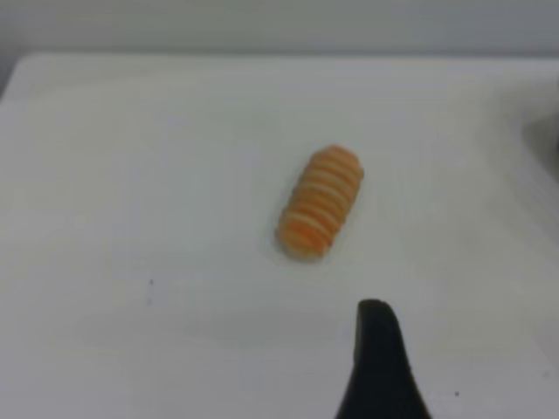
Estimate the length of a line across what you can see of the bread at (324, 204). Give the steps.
Physical size ≈ 6.3 cm
Edge pixels: (293, 189), (347, 216)
Size in the image = sqrt((347 - 293)^2 + (216 - 189)^2) = 60 px
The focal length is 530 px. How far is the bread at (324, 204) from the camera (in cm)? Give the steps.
Depth = focal length * physical size / size in the image = 530 * 6.3 / 60 = 55.6 cm
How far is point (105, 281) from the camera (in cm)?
51.7
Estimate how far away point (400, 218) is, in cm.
58.3
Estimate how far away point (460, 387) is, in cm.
47.7
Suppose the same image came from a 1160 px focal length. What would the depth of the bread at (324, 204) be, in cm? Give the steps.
Depth = focal length * physical size / size in the image = 1160 * 6.3 / 60 = 121.8 cm
